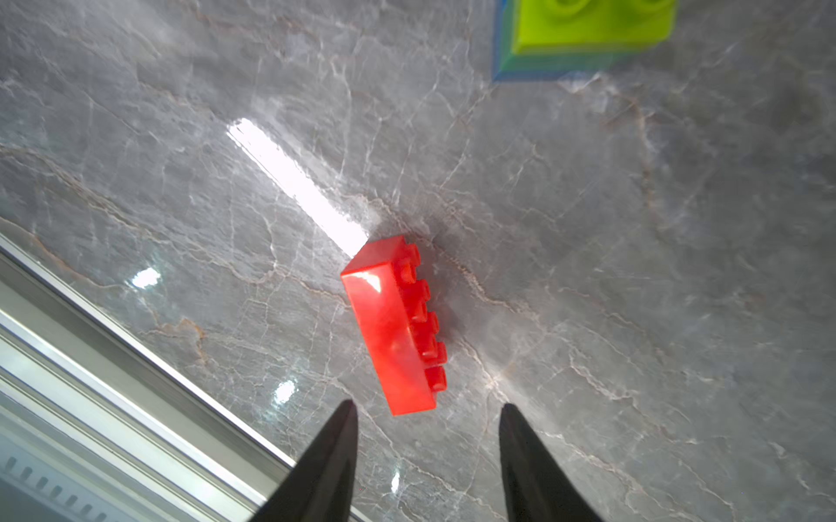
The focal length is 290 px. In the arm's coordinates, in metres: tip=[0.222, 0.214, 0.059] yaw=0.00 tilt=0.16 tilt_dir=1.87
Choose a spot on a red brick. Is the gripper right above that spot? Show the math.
Red brick: pixel (391, 325)
Going straight down, the gripper lands at: (430, 377)
Error right in the image ≈ -0.014 m
Error up in the image ≈ 0.022 m
Image right, in the arm's axes = (cos(yaw), sin(yaw)) = (cos(0.00), sin(0.00)) = (1.000, 0.000)
Image up, in the arm's axes = (-sin(yaw), cos(yaw)) = (0.000, 1.000)
Move = error right × image right + error up × image up = -0.014 × (1.000, 0.000) + 0.022 × (0.000, 1.000) = (-0.014, 0.022) m
Target = tip + move = (0.222, 0.214) + (-0.014, 0.022) = (0.208, 0.236) m
Distance to move = √((-0.014)² + 0.022²) = 0.026 m
Lined up (within 0.02 m)? 0.026 ≥ 0.02, so no
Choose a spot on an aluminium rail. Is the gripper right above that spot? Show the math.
Aluminium rail: pixel (113, 361)
Going straight down, the gripper lands at: (430, 377)
Error right in the image ≈ -0.183 m
Error up in the image ≈ -0.030 m (measured parallel to the ground, though from here the point appears above the landing spot)
Image right, in the arm's axes = (cos(yaw), sin(yaw)) = (cos(0.00), sin(0.00)) = (1.000, 0.000)
Image up, in the arm's axes = (-sin(yaw), cos(yaw)) = (0.000, 1.000)
Move = error right × image right + error up × image up = -0.183 × (1.000, 0.000) + (-0.030) × (0.000, 1.000) = (-0.183, -0.030) m
Target = tip + move = (0.222, 0.214) + (-0.183, -0.030) = (0.039, 0.184) m
Distance to move = √((-0.183)² + (-0.030)²) = 0.185 m
Lined up (within 0.02 m)? 0.185 ≥ 0.02, so no
